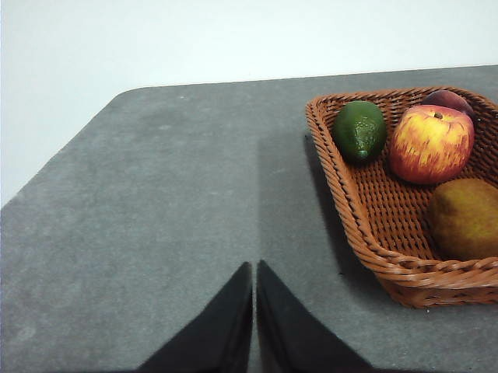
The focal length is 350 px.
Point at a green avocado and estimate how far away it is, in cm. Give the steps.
Position in the image: (359, 129)
Endpoints: (347, 103), (373, 160)
Size in the image = √((373 − 347)² + (160 − 103)²) = 63 px
Actual size ≈ 7.0 cm
Depth = focal length × actual size / size in the image = 350 × 7.0 / 63 = 38.9 cm
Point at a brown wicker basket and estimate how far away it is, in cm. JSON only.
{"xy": [366, 225], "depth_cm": 22.3}
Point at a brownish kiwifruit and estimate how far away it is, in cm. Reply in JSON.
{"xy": [466, 218], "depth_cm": 23.9}
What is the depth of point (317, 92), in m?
0.620
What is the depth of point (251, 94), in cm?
63.9
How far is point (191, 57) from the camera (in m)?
0.672
